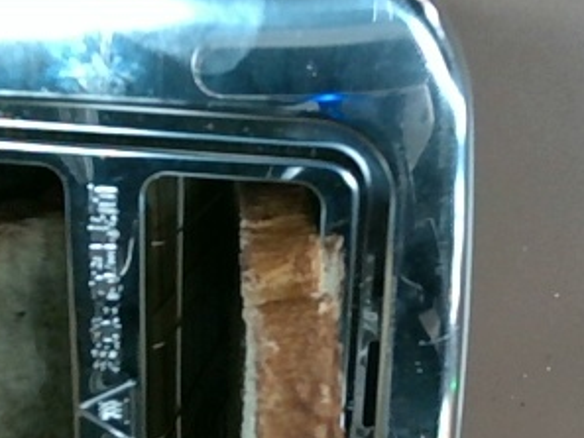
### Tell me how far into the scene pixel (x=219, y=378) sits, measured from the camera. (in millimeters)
213 millimeters

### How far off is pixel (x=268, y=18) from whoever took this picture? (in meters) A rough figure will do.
0.14 meters

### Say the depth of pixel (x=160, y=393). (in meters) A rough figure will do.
0.18 meters

